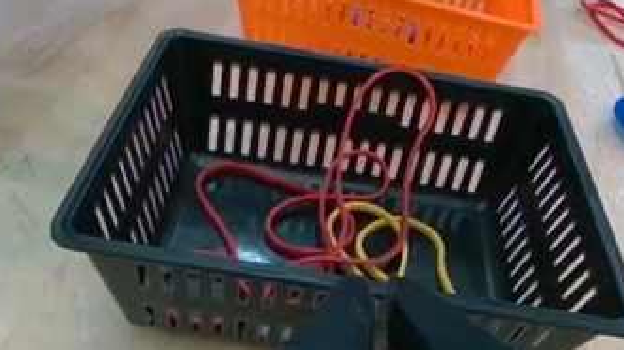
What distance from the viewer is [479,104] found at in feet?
0.786

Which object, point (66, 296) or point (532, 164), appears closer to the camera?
point (66, 296)

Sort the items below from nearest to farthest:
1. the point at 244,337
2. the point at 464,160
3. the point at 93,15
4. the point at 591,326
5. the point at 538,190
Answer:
the point at 591,326, the point at 244,337, the point at 538,190, the point at 464,160, the point at 93,15

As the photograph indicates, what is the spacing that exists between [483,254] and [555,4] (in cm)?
27.8

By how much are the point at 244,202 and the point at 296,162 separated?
0.029 meters

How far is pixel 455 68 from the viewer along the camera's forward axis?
29.9 centimetres

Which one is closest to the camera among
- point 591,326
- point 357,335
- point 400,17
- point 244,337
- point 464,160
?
point 357,335

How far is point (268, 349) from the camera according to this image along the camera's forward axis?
0.200 meters

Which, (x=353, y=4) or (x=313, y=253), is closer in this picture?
(x=313, y=253)

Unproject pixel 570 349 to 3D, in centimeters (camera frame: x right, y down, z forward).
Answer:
(7.4, 5.0, 17.2)

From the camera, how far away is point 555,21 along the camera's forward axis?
423 mm

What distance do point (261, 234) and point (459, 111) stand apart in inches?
3.74

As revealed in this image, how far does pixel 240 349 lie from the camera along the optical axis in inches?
7.89

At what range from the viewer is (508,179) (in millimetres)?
250

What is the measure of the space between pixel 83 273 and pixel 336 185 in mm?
97

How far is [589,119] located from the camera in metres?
0.334

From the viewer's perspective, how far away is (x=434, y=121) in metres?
0.244

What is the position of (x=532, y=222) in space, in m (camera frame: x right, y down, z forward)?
(0.082, 0.018, 0.224)

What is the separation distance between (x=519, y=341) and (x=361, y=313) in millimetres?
105

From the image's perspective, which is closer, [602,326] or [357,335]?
[357,335]

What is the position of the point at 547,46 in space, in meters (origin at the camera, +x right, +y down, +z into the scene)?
(0.153, -0.084, 0.394)

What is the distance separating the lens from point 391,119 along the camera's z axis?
246 mm

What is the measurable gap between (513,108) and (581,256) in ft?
0.234
